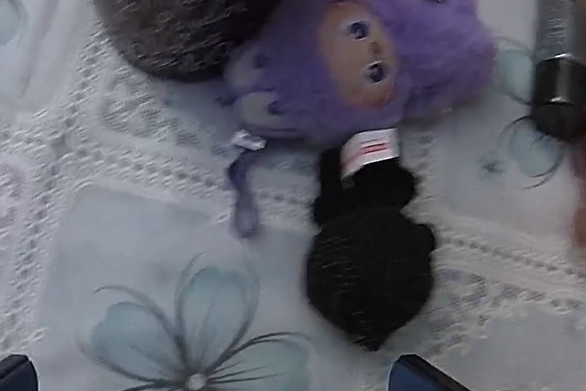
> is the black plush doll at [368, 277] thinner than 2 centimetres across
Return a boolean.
false
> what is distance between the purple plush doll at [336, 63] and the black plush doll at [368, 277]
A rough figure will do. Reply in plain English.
Approximately 7 centimetres.
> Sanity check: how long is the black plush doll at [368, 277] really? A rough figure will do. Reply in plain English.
I'd guess 6 centimetres.
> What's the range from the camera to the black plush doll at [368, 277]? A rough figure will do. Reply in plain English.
The camera is 18 centimetres from the black plush doll at [368, 277].
